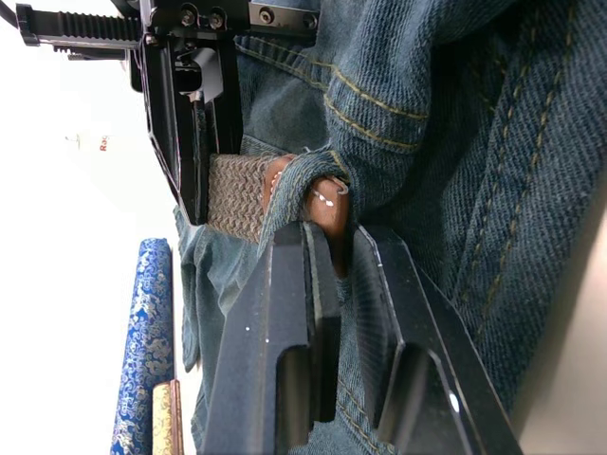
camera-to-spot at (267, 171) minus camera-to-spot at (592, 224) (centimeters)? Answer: 5.6cm
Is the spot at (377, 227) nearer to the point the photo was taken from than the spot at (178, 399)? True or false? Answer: true
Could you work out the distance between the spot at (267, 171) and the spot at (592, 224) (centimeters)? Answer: 8.6cm
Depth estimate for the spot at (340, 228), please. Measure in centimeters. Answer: 9.2cm
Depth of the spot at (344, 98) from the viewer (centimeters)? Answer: 9.0cm
